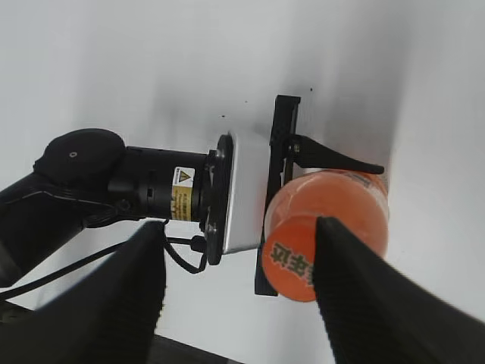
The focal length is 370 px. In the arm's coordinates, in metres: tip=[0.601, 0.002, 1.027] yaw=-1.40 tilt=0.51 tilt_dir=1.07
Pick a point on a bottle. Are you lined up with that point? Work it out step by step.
Bottle: pixel (349, 196)
Going straight down, the gripper lands at: (283, 212)
Gap right in the picture ≈ 0.026 m
Gap up in the picture ≈ 0.006 m
Picture right, in the arm's axes = (cos(yaw), sin(yaw)) = (cos(-1.40), sin(-1.40)) = (0.170, -0.985)
Picture up, in the arm's axes = (-sin(yaw), cos(yaw)) = (0.985, 0.170)
Move = gap right * picture right + gap up * picture up = 0.026 * (0.170, -0.985) + 0.006 * (0.985, 0.170) = (0.010, -0.025) m
Target = tip + move = (0.601, 0.002) + (0.010, -0.025) = (0.611, -0.023) m
Length of the move = sqrt(0.010^2 + (-0.025)^2) = 0.027 m
Lined up (within 0.02 m)? 0.027 >= 0.02, so no
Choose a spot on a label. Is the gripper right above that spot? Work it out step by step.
Label: pixel (183, 182)
Going straight down, the gripper lands at: (283, 212)
Gap right in the picture ≈ -0.095 m
Gap up in the picture ≈ -0.003 m
Picture right, in the arm's axes = (cos(yaw), sin(yaw)) = (cos(-1.40), sin(-1.40)) = (0.170, -0.985)
Picture up, in the arm's axes = (-sin(yaw), cos(yaw)) = (0.985, 0.170)
Move = gap right * picture right + gap up * picture up = -0.095 * (0.170, -0.985) + (-0.003) * (0.985, 0.170) = (-0.019, 0.093) m
Target = tip + move = (0.601, 0.002) + (-0.019, 0.093) = (0.582, 0.095) m
Length of the move = sqrt((-0.019)^2 + 0.093^2) = 0.095 m
Lined up (within 0.02 m)? 0.095 >= 0.02, so no
